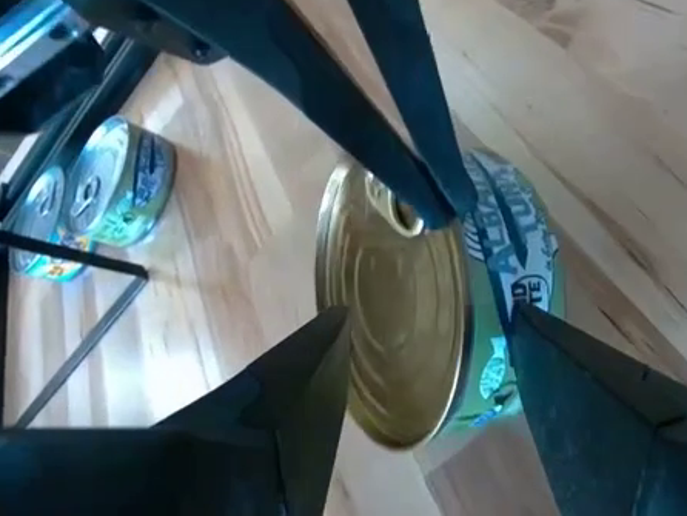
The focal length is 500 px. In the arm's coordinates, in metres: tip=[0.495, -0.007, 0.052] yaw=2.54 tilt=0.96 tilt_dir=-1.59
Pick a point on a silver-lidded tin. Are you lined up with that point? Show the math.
Silver-lidded tin: pixel (40, 210)
Spot straight below the gripper: (448, 333)
Error right in the picture ≈ -0.370 m
Error up in the picture ≈ 0.152 m
Picture right, in the arm's axes = (cos(yaw), sin(yaw)) = (cos(2.54), sin(2.54)) = (-0.824, 0.566)
Picture up, in the arm's axes = (-sin(yaw), cos(yaw)) = (-0.566, -0.824)
Move = error right × picture right + error up × picture up = -0.370 × (-0.824, 0.566) + 0.152 × (-0.566, -0.824) = (0.219, -0.335) m
New position = tip + move = (0.495, -0.007) + (0.219, -0.335) = (0.714, -0.342) m
Length of the move = √(0.219² + (-0.335)²) = 0.400 m
Lined up (within 0.02 m)? 0.400 ≥ 0.02, so no
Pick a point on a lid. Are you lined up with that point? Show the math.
Lid: pixel (99, 168)
Spot straight below the gripper: (448, 333)
Error right in the picture ≈ -0.281 m
Error up in the picture ≈ 0.158 m
Picture right, in the arm's axes = (cos(yaw), sin(yaw)) = (cos(2.54), sin(2.54)) = (-0.824, 0.566)
Picture up, in the arm's axes = (-sin(yaw), cos(yaw)) = (-0.566, -0.824)
Move = error right × picture right + error up × picture up = -0.281 × (-0.824, 0.566) + 0.158 × (-0.566, -0.824) = (0.142, -0.289) m
New position = tip + move = (0.495, -0.007) + (0.142, -0.289) = (0.637, -0.296) m
Length of the move = √(0.142² + (-0.289)²) = 0.322 m
Lined up (within 0.02 m)? 0.322 ≥ 0.02, so no
